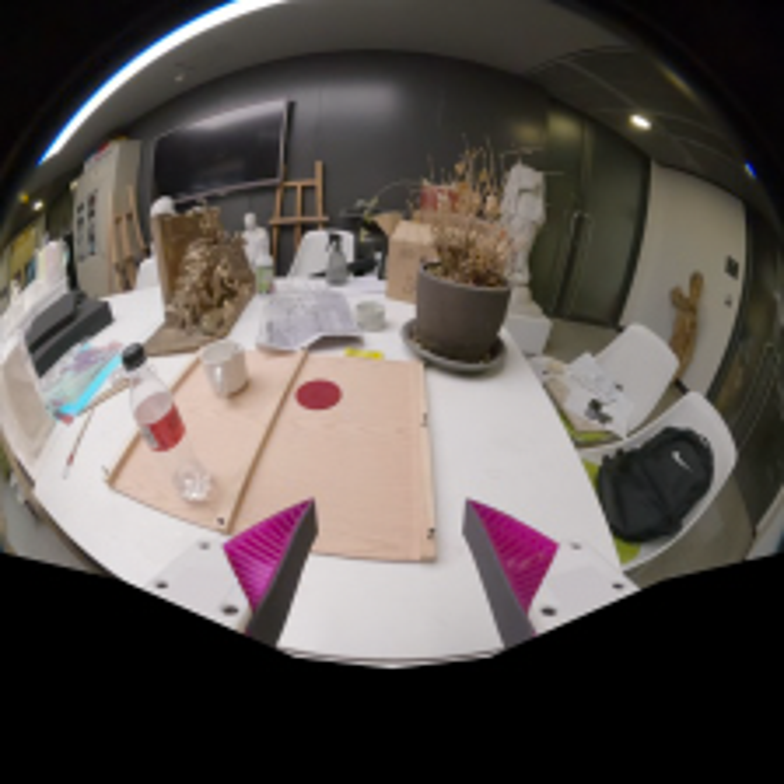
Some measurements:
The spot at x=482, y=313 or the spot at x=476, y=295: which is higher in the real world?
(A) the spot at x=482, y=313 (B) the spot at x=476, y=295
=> (B) the spot at x=476, y=295
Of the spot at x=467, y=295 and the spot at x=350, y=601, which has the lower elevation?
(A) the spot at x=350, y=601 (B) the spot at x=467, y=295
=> (A) the spot at x=350, y=601
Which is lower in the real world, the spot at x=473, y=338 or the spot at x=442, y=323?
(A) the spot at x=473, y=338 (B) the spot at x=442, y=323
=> (A) the spot at x=473, y=338
